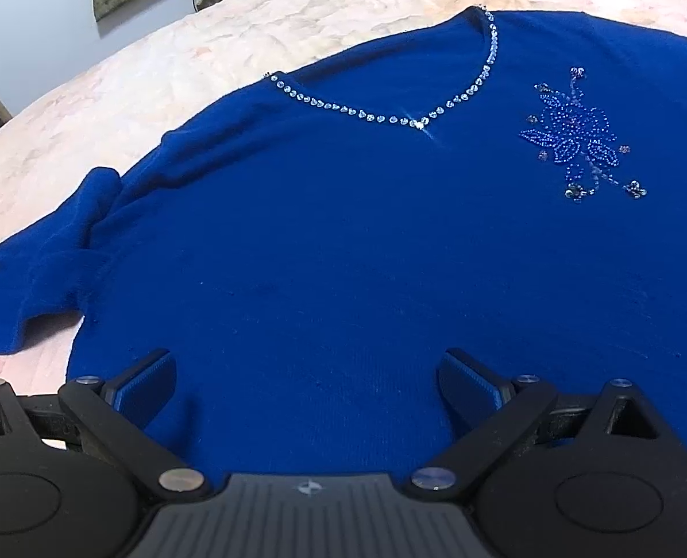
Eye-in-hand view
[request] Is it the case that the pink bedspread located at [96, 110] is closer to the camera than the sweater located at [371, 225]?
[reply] no
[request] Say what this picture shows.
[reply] The picture shows a blue top with shiny trim laid out on a pale pink surface, seen from above a black gripper.
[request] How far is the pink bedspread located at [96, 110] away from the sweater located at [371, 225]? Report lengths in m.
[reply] 0.40 meters
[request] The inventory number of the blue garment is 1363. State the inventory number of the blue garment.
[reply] The blue garment's inventory number is 1363.
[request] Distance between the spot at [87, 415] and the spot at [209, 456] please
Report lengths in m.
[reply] 0.09 meters
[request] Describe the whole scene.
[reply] A blue knit top with a sparkling V-shaped neckline and a beaded flower on its chest is spread over a pale pink patterned surface. One sleeve is bunched up at the left, and a pale wall or floor area shows in the upper left corner. The two dark fingers of a gripper reach in from the bottom of the view.
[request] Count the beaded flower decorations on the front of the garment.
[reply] One
